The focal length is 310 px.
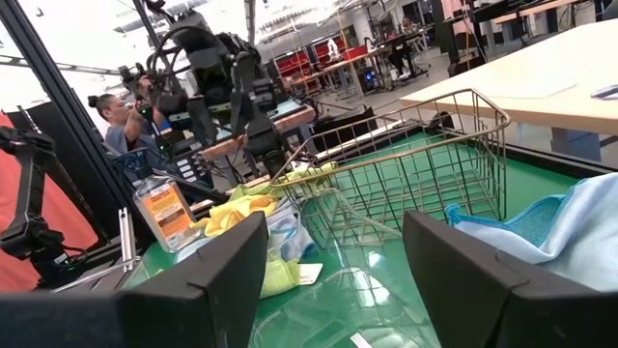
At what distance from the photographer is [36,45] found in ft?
2.116

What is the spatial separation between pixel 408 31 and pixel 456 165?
526.0cm

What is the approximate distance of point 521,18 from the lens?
3.425 metres

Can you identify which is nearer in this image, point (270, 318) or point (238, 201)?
point (270, 318)

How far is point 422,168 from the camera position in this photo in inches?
23.12

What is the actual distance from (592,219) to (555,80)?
587 mm

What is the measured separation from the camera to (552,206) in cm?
33.0

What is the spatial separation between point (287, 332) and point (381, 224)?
19.6 centimetres

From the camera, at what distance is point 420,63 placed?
519.3 centimetres

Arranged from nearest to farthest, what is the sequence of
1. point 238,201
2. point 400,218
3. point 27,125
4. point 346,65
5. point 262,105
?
1. point 400,218
2. point 262,105
3. point 238,201
4. point 27,125
5. point 346,65

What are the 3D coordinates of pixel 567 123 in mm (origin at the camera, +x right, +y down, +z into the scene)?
(437, -87, 526)

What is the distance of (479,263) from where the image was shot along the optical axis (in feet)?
0.221

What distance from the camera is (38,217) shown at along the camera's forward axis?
30.47 inches

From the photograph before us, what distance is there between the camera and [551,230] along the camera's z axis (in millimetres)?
280

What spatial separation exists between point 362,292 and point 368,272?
0.034 meters

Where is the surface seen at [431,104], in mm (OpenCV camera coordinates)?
(373, -214, 959)

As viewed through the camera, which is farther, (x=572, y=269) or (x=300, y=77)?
(x=300, y=77)
